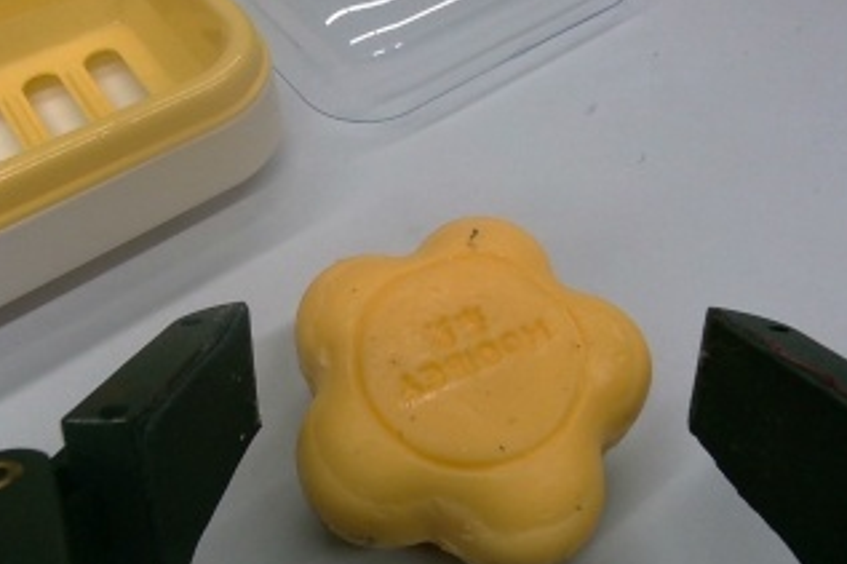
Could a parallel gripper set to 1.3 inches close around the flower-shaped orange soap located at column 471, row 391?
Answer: No
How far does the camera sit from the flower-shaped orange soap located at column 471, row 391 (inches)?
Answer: 3.6
